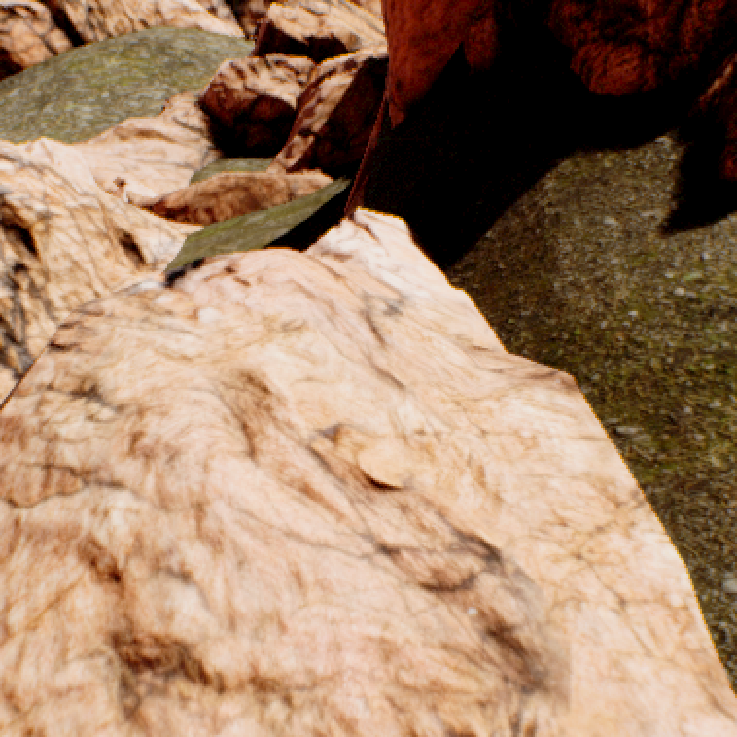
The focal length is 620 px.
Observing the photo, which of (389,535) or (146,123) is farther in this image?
(146,123)

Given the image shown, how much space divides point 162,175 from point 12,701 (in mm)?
31142

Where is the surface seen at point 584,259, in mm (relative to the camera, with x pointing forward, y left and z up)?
(5388, -1738, 862)

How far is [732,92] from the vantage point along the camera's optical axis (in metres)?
5.67

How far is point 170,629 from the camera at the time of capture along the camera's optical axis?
2414mm

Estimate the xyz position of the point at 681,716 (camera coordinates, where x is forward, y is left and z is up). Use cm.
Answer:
(275, -137, -154)

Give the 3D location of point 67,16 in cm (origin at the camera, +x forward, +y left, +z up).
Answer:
(5142, 2481, 2849)

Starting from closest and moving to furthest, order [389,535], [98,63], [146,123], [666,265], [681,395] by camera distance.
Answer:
[389,535]
[681,395]
[666,265]
[146,123]
[98,63]

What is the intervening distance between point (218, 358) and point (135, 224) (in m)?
20.4

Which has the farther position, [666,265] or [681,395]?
[666,265]

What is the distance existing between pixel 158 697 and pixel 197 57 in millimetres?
55881

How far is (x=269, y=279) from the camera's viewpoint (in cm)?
432

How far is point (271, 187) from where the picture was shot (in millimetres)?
24044

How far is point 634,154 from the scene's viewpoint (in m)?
6.00

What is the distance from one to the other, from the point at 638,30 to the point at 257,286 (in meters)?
4.58

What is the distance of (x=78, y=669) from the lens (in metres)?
2.34

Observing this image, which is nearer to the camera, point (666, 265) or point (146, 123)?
point (666, 265)

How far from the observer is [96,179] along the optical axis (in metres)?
26.0

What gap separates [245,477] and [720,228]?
421cm

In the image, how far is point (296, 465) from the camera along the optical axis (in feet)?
9.96

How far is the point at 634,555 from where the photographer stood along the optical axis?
340 cm

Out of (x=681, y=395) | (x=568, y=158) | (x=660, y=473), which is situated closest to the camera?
(x=660, y=473)

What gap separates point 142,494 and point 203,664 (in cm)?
77
